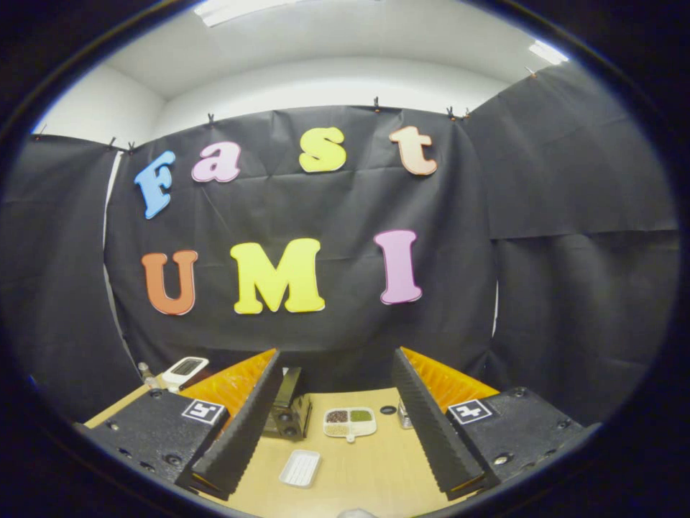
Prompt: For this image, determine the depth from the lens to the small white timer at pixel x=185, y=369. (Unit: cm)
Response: Close to 59.3 centimetres.

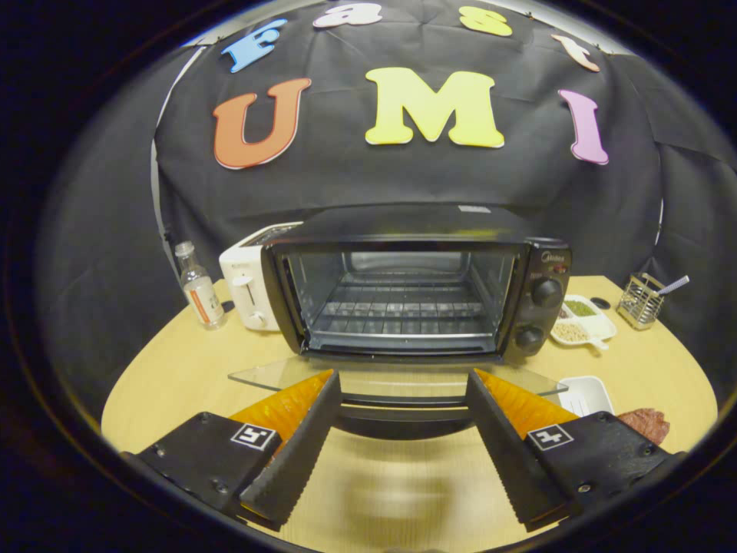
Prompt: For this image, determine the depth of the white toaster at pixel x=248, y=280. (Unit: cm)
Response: Close to 34.6 centimetres.

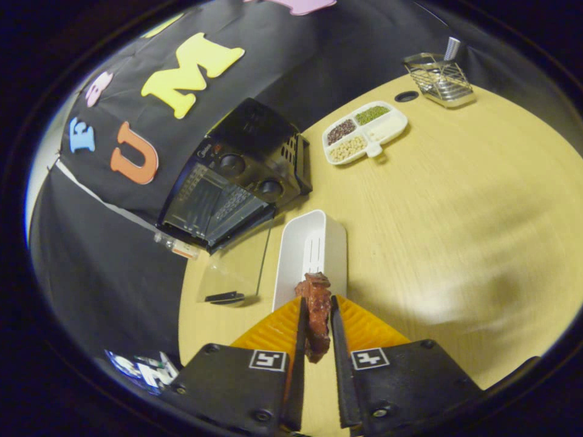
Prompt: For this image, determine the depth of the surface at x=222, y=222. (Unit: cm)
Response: Close to 47.6 centimetres.

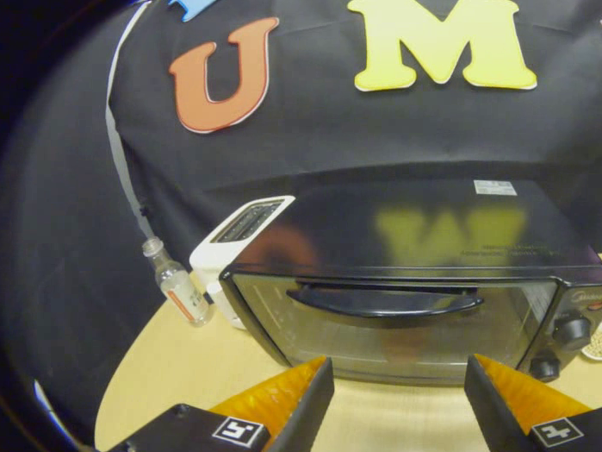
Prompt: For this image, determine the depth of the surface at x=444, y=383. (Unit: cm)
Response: Close to 23.3 centimetres.

